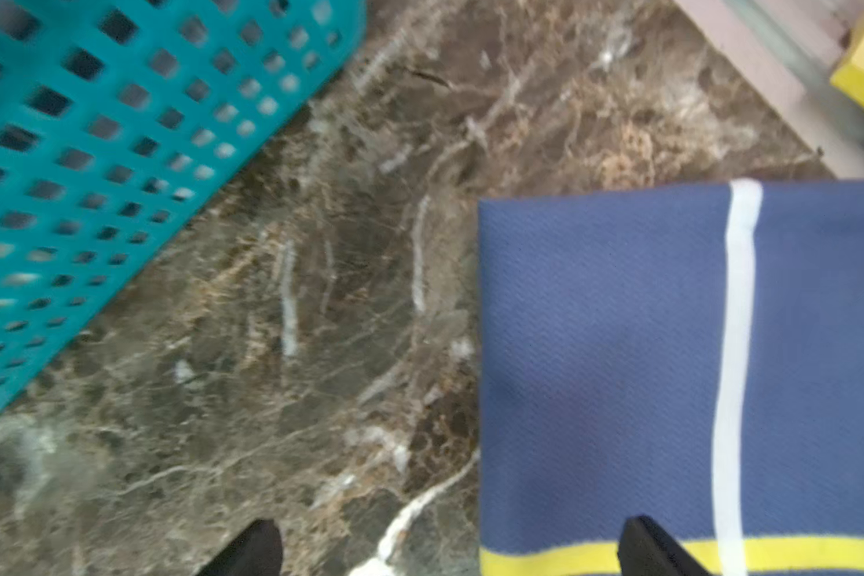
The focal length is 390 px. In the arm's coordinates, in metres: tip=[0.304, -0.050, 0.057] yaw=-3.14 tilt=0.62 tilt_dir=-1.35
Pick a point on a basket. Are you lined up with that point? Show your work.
Basket: at (73, 153)
Going straight down, the gripper lands at: (466, 491)
Error right in the image ≈ -0.092 m
Error up in the image ≈ 0.089 m
Image right, in the arm's axes = (cos(yaw), sin(yaw)) = (cos(-3.14), sin(-3.14)) = (-1.000, -0.002)
Image up, in the arm's axes = (-sin(yaw), cos(yaw)) = (0.002, -1.000)
Move = error right × image right + error up × image up = -0.092 × (-1.000, -0.002) + 0.089 × (0.002, -1.000) = (0.092, -0.089) m
Goal = tip + move = (0.304, -0.050) + (0.092, -0.089) = (0.396, -0.139) m
Distance to move = √(0.092² + (-0.089)²) = 0.128 m
Lined up (within 0.02 m)? 0.128 ≥ 0.02, so no
